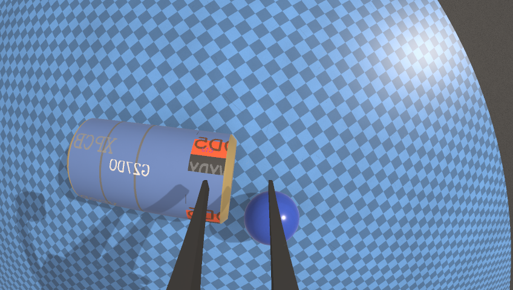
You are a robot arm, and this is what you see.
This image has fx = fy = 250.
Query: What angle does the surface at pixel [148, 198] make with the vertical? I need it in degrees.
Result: 68 deg
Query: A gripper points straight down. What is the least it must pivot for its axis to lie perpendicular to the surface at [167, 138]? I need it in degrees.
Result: 56 deg
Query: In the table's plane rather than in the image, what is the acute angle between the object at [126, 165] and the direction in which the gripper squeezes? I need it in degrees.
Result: 8 deg
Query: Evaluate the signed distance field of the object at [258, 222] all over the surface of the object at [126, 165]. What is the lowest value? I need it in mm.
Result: 13 millimetres
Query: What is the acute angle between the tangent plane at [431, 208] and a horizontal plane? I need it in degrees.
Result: 0 deg
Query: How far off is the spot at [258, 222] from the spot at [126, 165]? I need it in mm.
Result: 101 millimetres
